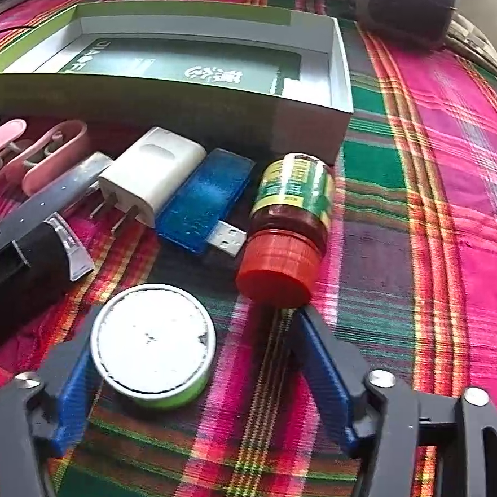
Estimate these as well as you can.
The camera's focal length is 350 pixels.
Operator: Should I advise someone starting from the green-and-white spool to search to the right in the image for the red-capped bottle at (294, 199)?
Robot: Yes.
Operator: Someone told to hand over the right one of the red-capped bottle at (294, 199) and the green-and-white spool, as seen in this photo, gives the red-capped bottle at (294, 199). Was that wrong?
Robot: No.
